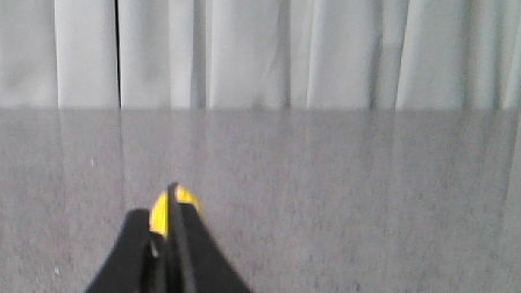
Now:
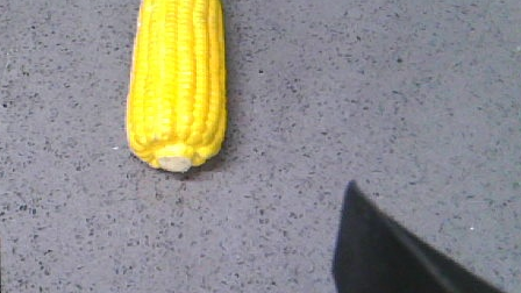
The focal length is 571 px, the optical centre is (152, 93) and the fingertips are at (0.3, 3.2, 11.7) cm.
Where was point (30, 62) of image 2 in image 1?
[52, 289]
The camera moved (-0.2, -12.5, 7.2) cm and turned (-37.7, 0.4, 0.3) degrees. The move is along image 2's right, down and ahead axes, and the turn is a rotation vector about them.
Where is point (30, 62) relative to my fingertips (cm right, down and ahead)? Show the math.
In image 1: (52, 289)
Lens distortion: small
With the camera's turn undone = (52, 289) rotated by (37.7, -0.4, -0.3) degrees = (48, -100)
Disparity in y = -100 − 62 = -162 px
Pixels from centre = -100 − 93 = -193 px
Depth = (focal length × move down − pixels from centre × move ahead) / disparity = (571 × (-12.5) − (-193) × 7.2) / (-162) = (-7137.5 − (-1389.6)) / (-162) = -5747.9 / (-162) = 35.5 cm
Right of the camera = (x − centre x) × depth / focal length = (30 − 152) × 35.5 / 571 = -7.6 cm
Down from the camera = (y − centre y) × depth / focal length = (62 − 93) × 35.5 / 571 = -1.9 cm
From the fingertips = (right, down, depth) − fingertips = (-7.6, -1.9, 35.5) − (0.3, 3.2, 11.7) = (-7.9, -5.1, 23.8) cm
Would closing now pinch that exact spot? no
